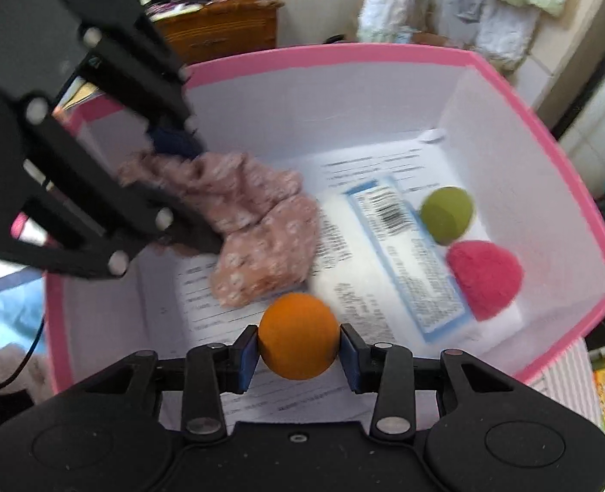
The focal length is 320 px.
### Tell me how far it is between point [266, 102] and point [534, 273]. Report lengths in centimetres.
Straight line: 22.8 cm.

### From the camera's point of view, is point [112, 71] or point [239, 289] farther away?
That would be point [239, 289].

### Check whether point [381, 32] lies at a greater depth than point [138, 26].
Yep

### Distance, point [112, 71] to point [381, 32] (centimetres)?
85.7 cm or so.

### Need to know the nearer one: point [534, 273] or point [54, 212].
Should be point [54, 212].

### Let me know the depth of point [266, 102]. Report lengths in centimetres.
It's 19.6 cm away.

